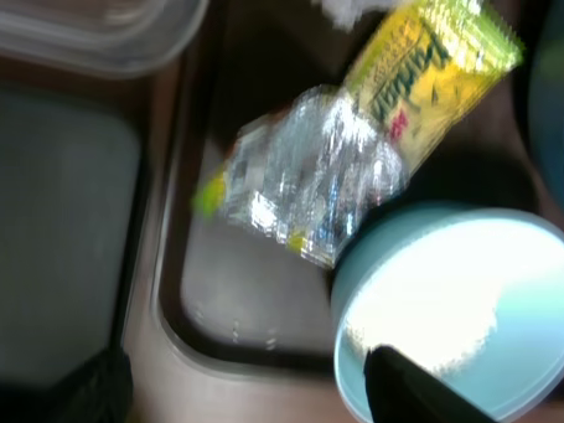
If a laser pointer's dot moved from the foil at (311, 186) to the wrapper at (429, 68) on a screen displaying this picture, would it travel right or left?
Right
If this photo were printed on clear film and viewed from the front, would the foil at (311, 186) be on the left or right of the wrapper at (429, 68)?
Left
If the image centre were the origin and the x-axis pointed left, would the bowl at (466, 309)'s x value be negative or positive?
Negative
